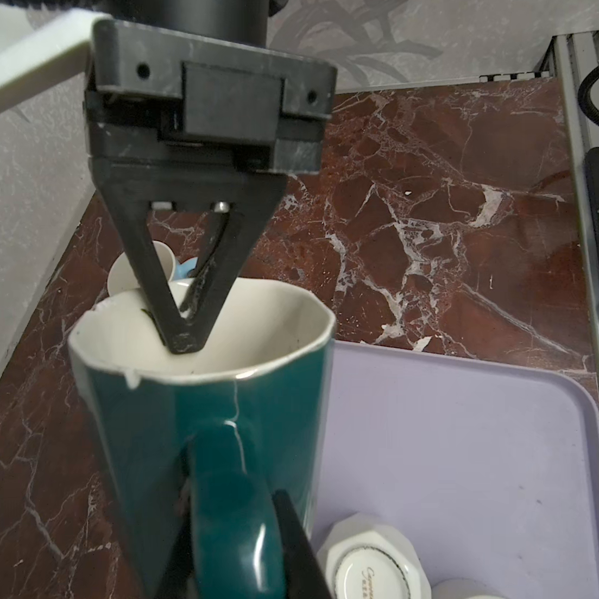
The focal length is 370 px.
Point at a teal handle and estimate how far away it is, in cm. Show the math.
Location: (238, 550)
Opposite edges: (191, 531), (277, 522)
Size in the image = sqrt((277 - 191)**2 + (531 - 522)**2) = 86 px
Actual size ~ 1.6 cm
Depth = focal length * actual size / size in the image = 370 * 1.6 / 86 = 6.9 cm
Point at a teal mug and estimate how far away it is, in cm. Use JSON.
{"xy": [209, 421], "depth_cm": 9.0}
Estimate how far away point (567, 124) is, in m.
0.467
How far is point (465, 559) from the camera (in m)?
0.308
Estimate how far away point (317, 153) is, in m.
0.113
